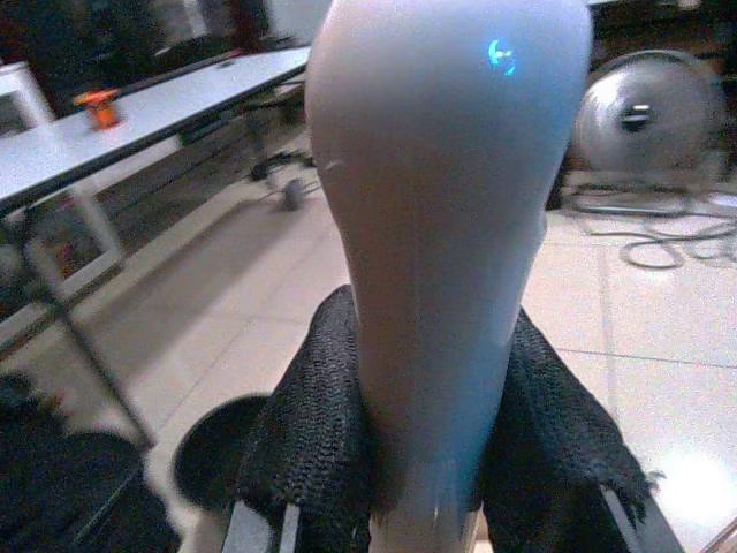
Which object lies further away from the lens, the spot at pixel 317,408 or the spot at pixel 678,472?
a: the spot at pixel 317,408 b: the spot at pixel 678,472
b: the spot at pixel 678,472
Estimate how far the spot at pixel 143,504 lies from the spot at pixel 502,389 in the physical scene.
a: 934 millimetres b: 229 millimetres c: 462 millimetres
a: 934 millimetres
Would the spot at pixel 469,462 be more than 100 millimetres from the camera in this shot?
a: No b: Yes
a: No
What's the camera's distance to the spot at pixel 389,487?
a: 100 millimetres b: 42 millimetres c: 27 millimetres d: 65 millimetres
d: 65 millimetres
